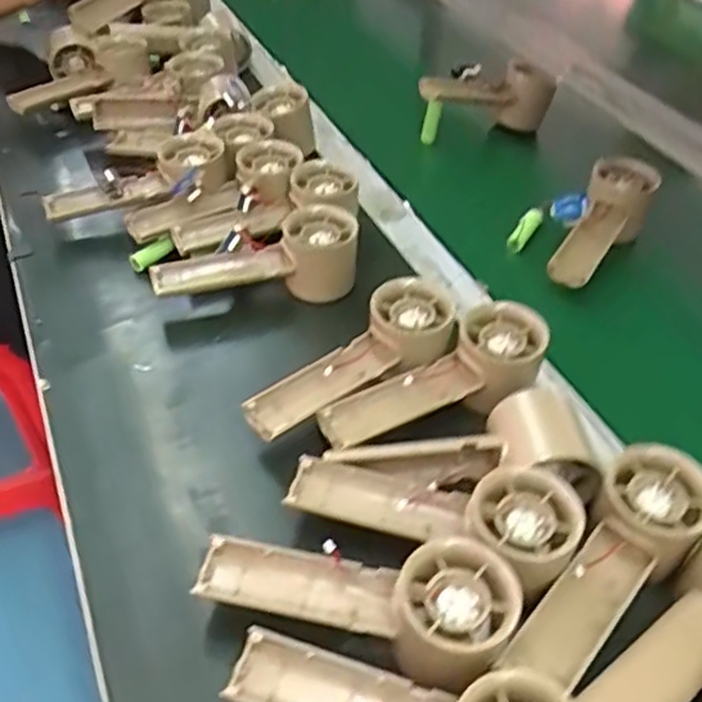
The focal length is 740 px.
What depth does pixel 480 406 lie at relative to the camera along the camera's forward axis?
49.0 centimetres

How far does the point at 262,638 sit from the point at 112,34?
2.395 ft

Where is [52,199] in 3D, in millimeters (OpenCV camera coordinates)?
(-258, -130, 634)

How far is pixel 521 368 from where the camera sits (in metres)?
0.475

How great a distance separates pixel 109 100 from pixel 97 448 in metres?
0.410

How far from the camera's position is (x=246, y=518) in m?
0.449

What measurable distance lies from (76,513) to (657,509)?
33.6cm

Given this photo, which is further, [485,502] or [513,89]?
[513,89]

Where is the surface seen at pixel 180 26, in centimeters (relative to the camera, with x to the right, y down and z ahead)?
(-19.7, -37.6, 85.2)

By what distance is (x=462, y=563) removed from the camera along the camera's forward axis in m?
0.363

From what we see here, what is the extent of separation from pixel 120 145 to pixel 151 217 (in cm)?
15.1

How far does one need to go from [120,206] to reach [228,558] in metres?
0.368

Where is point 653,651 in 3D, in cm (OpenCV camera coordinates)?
(14.6, 14.5, 35.4)

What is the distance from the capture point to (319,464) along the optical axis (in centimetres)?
42.9

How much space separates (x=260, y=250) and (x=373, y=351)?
15.1 cm

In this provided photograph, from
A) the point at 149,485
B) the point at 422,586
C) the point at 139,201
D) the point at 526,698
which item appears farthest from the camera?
the point at 139,201

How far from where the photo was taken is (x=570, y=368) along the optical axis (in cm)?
70.4

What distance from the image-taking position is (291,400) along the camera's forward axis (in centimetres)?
47.5

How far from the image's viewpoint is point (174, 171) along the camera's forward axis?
657mm

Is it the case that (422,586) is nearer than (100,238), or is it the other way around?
(422,586)

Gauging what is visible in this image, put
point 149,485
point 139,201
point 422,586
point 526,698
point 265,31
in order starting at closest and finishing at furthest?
point 526,698 < point 422,586 < point 149,485 < point 139,201 < point 265,31

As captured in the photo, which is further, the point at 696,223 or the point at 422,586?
the point at 696,223

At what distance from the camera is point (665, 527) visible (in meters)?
0.385
